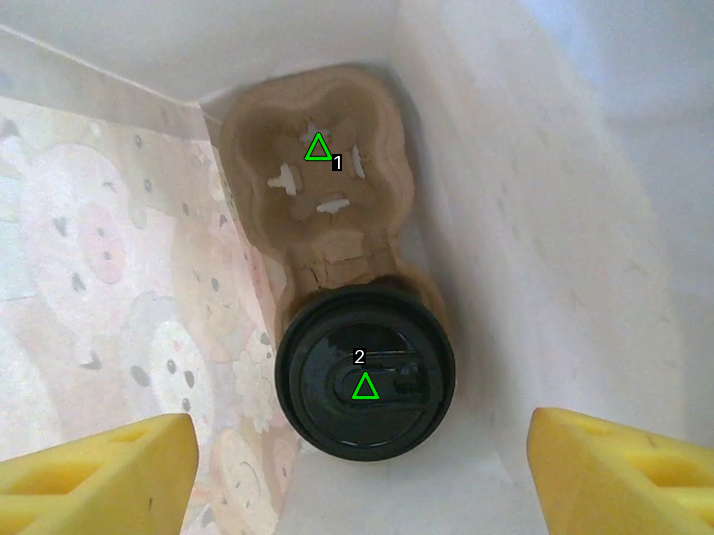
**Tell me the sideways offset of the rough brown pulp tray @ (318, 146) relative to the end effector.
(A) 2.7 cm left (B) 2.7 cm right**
A

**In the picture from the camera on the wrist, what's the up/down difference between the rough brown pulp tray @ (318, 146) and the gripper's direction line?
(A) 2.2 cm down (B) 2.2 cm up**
B

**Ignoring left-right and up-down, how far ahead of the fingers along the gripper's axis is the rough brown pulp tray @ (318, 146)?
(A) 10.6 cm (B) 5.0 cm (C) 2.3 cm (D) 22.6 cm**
D

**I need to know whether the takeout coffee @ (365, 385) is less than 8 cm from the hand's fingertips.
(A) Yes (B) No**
B

